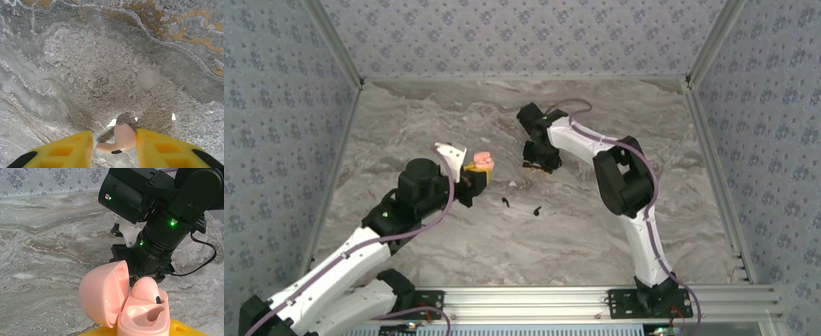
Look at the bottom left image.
Input: Teleop here, how wide is the hinged lid seen at 102,298 so I can set the jaws?
Output: 21mm
